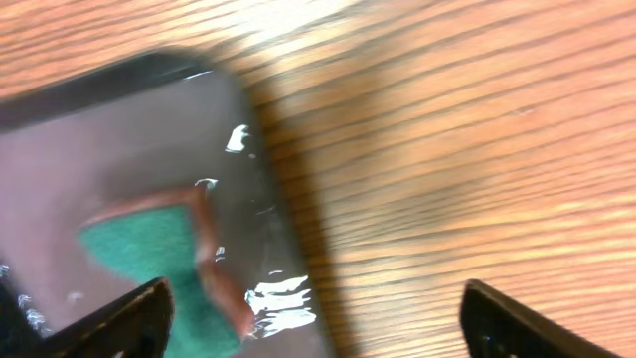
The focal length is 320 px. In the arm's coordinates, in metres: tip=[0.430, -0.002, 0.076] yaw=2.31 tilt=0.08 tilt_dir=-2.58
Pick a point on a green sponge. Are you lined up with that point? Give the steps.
Green sponge: pixel (140, 242)
Where the gripper would land: (313, 191)
Error right in the image: about -0.079 m
Error up in the image: about -0.012 m
Image right, in the arm's axes = (cos(yaw), sin(yaw)) = (cos(2.31), sin(2.31)) = (-0.674, 0.739)
Image up, in the arm's axes = (-sin(yaw), cos(yaw)) = (-0.739, -0.674)
Move = error right * image right + error up * image up = -0.079 * (-0.674, 0.739) + (-0.012) * (-0.739, -0.674) = (0.062, -0.050) m
Goal = tip + move = (0.430, -0.002) + (0.062, -0.050) = (0.492, -0.052) m
Length of the move = sqrt(0.062^2 + (-0.050)^2) = 0.080 m
Lined up (within 0.02 m)? 0.080 >= 0.02, so no
